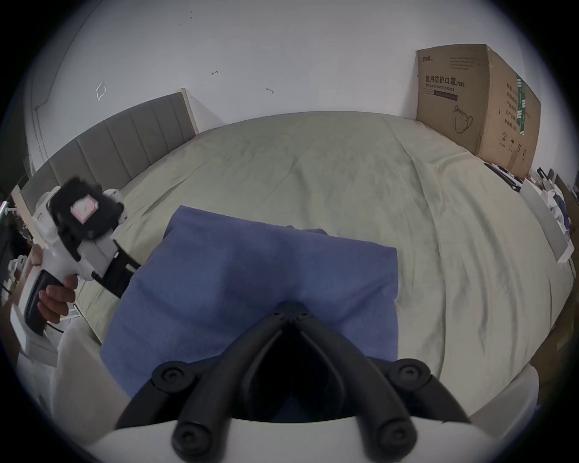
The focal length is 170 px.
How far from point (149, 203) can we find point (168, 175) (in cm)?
14.8

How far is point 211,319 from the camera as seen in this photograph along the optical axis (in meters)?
0.110

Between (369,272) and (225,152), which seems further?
(225,152)

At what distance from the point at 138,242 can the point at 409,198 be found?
1.388 ft

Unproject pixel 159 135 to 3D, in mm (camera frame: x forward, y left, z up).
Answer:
(681, 726, 542)

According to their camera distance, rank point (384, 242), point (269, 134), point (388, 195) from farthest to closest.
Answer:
point (269, 134)
point (388, 195)
point (384, 242)

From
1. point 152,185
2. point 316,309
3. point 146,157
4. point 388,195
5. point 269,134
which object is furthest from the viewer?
point 146,157

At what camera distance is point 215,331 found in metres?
0.107

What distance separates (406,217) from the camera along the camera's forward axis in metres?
0.175

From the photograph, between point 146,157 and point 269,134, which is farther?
point 146,157

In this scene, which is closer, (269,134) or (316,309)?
(316,309)

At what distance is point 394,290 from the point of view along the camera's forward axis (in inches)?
4.51

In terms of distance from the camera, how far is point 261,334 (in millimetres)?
69

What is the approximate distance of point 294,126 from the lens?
0.548 metres

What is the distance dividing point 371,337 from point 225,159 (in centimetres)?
44.1

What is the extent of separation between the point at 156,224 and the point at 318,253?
0.903ft

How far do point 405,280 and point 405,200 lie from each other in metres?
0.125

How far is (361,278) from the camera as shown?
0.389 ft

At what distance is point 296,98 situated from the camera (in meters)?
0.823

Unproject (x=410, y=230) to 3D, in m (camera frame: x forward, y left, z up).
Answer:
(0.162, -0.136, 0.001)

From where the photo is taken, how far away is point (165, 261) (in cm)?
12.6

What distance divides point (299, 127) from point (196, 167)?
1.219 ft

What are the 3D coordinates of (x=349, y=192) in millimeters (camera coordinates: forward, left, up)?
(222, -82, 54)
